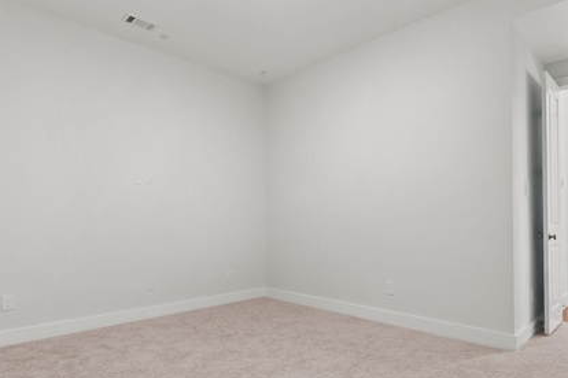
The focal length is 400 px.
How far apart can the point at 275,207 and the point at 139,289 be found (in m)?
1.98

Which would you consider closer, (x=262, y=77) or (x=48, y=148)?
(x=48, y=148)

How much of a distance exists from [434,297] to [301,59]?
10.1ft

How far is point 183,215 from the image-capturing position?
4.76 metres

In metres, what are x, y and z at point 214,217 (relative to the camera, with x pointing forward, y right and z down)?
(5.05, -0.84, 0.37)

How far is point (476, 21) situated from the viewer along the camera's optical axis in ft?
11.2

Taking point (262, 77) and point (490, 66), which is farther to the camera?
point (262, 77)

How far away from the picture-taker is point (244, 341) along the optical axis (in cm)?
335

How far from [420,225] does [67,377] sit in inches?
120

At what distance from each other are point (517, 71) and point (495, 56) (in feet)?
0.77

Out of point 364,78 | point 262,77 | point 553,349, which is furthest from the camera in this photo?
point 262,77

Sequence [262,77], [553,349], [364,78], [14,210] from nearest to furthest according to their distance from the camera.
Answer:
[553,349]
[14,210]
[364,78]
[262,77]

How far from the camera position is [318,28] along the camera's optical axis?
4.07 meters

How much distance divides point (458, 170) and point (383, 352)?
1703mm

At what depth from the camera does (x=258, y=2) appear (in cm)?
366

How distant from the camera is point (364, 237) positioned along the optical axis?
4.23 metres

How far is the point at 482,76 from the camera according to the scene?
3.34 m

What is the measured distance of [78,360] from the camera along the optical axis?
2.98 m

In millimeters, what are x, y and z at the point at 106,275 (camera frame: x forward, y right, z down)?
(4108, -1764, 889)

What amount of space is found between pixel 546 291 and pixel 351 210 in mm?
2022

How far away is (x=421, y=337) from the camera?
3342 millimetres

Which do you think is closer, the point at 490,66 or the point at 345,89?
the point at 490,66

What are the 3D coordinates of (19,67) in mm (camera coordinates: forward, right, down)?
(3794, -2271, -1030)
